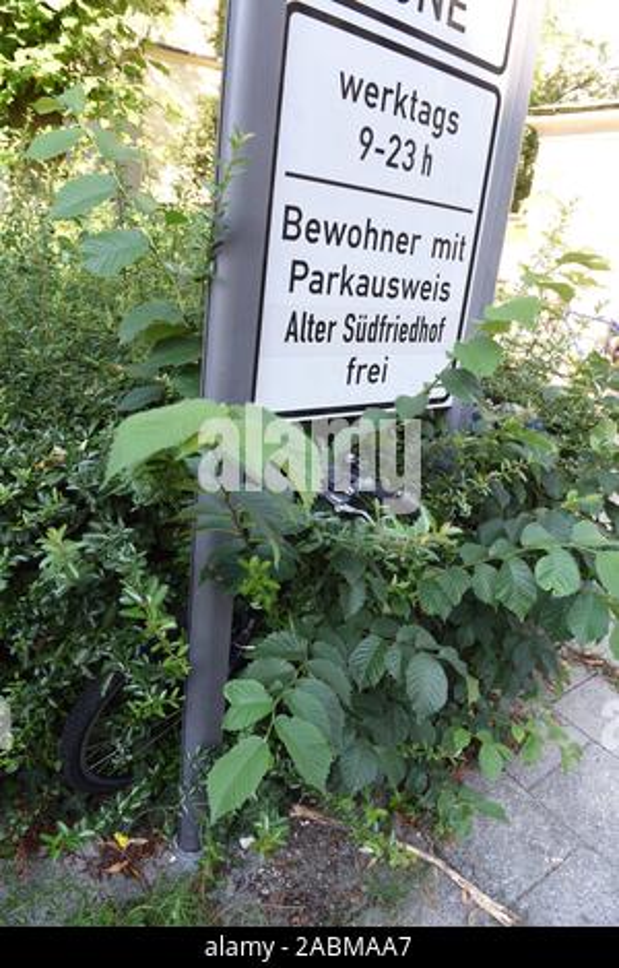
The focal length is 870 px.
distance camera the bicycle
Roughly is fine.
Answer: 2.1 m
